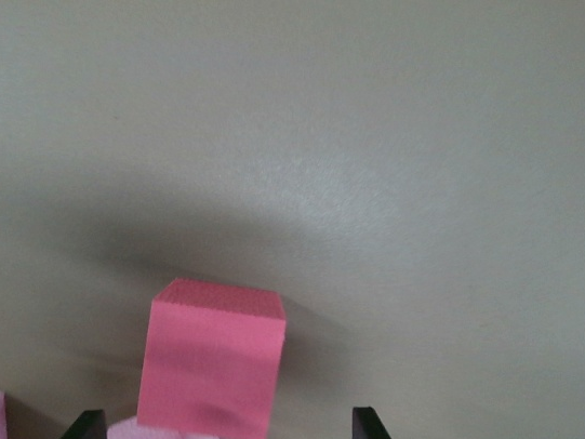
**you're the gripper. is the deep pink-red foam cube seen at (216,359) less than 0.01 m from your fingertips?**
no

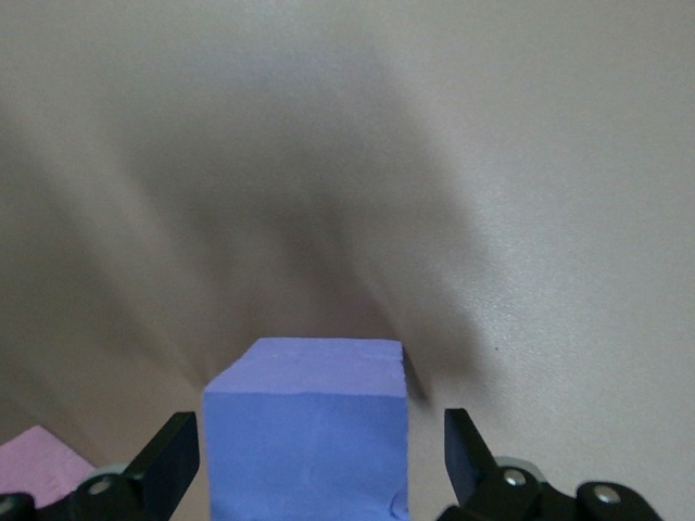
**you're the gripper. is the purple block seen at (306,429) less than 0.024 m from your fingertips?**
no

